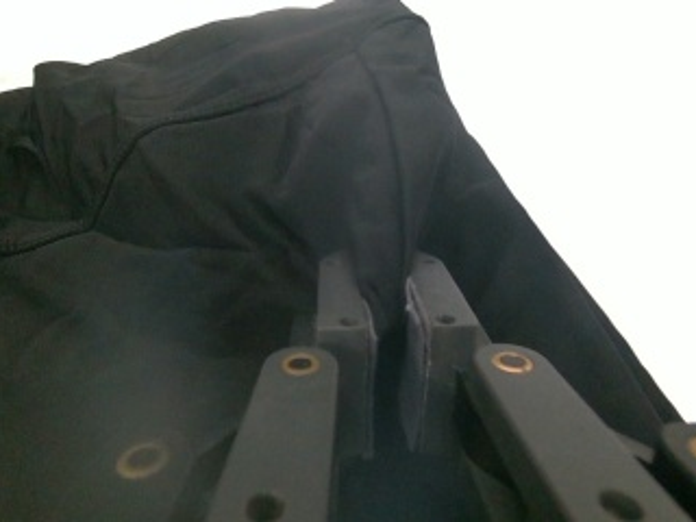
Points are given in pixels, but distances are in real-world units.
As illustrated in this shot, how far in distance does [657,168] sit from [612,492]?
5.89 inches

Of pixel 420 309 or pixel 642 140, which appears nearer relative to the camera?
pixel 420 309

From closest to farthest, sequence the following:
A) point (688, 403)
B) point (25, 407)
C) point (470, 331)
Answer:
point (470, 331)
point (688, 403)
point (25, 407)

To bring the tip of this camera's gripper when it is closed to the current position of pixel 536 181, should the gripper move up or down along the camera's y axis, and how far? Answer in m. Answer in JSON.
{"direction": "up", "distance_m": 0.035}

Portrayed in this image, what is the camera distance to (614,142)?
17.2 centimetres

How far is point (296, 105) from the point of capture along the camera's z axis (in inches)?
6.63

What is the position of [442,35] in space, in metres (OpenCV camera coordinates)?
(0.042, -0.101, 0.213)

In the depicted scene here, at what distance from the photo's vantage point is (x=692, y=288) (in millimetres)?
143

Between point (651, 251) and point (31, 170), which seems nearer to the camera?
point (651, 251)

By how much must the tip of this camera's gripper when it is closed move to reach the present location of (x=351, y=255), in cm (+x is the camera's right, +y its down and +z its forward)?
(-0.5, -0.8, 1.2)

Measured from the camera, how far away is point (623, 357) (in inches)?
4.70

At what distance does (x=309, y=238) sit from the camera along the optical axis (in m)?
0.146

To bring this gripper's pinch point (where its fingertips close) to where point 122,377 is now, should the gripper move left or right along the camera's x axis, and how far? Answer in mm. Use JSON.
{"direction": "left", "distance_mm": 78}

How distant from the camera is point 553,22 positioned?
205 mm

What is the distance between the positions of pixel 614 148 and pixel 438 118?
2.84 inches

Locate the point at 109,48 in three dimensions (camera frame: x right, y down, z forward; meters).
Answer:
(-0.123, -0.109, 0.239)

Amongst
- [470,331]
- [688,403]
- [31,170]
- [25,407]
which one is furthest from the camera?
[31,170]

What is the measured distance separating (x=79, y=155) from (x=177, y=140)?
0.054 m

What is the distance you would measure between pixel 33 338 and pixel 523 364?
167 millimetres

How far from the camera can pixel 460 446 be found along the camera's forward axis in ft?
0.262

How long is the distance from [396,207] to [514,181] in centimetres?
6.7

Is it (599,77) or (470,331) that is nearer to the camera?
(470,331)

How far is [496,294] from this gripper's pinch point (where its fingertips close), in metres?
0.051

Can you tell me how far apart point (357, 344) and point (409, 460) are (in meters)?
0.039

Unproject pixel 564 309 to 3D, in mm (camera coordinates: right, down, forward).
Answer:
(58, 13, 127)

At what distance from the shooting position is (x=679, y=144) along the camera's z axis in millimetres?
167

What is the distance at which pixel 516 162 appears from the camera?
0.174 metres
